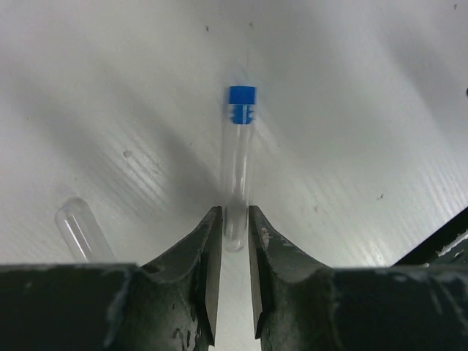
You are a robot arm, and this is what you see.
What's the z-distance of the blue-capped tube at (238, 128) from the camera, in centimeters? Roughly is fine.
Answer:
about 14 cm
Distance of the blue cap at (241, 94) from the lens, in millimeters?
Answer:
about 137 mm
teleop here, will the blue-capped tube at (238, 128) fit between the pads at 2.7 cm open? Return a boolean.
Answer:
true
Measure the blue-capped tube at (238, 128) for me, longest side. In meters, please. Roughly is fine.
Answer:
about 0.09 m
